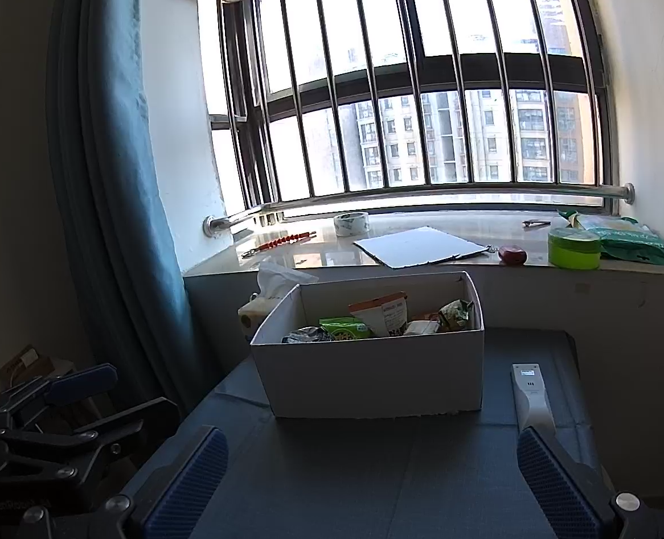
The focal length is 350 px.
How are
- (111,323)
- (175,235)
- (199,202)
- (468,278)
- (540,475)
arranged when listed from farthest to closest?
1. (199,202)
2. (175,235)
3. (111,323)
4. (468,278)
5. (540,475)

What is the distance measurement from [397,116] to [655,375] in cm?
95.1

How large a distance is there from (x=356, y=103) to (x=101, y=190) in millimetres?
761

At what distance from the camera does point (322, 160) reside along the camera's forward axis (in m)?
1.116

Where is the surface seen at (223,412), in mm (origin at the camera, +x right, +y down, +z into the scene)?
(-172, 212, 489)

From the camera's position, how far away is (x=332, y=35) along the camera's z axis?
3.118ft

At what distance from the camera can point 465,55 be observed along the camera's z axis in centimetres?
82.8

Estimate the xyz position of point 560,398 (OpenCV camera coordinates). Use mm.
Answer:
(305, 163, 373)

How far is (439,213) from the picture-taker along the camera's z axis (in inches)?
41.50

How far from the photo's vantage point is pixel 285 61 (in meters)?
1.088

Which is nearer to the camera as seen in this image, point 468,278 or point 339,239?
point 468,278

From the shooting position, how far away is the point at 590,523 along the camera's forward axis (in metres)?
0.046

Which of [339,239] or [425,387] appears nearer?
[425,387]

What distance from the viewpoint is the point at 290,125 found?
113.2cm

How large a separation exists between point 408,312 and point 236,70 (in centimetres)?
110.8

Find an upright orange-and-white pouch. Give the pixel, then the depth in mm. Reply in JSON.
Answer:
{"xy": [382, 312], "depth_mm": 480}

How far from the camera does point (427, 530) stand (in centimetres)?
25.2

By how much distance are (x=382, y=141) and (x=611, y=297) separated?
756mm
